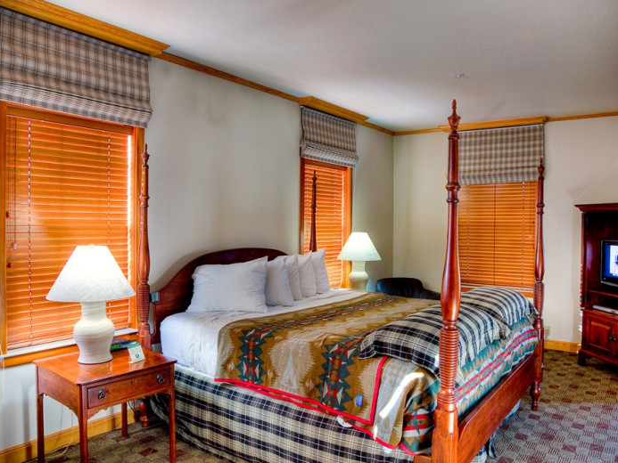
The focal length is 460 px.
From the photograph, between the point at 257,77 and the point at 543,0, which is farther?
the point at 257,77

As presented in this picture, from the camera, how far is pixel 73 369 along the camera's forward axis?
8.31ft

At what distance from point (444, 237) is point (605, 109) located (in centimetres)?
230

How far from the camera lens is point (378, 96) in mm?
4594

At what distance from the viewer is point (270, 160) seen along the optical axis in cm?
444

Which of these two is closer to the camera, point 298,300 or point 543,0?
point 543,0

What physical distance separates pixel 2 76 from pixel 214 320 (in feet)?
6.21

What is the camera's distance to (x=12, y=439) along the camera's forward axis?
276 cm

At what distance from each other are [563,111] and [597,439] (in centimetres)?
345

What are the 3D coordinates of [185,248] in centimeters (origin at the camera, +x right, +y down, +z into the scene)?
(-97, 14, 366)

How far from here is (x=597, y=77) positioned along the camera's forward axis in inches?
150

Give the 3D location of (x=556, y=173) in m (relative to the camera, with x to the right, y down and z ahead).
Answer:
(2.89, -0.68, 5.31)

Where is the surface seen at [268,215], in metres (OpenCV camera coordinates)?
(-0.38, -0.15, 4.43)

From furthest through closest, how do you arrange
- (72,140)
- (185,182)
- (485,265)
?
(485,265) > (185,182) > (72,140)

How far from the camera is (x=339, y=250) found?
5.48 meters

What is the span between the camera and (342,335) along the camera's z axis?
262 centimetres

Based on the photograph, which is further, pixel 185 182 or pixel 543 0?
pixel 185 182

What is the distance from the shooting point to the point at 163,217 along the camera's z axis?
3504mm

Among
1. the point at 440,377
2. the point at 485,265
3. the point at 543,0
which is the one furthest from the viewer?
the point at 485,265

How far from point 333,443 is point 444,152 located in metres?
4.55

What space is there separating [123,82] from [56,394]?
205cm

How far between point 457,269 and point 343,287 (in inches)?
136

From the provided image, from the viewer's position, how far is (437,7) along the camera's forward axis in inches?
104
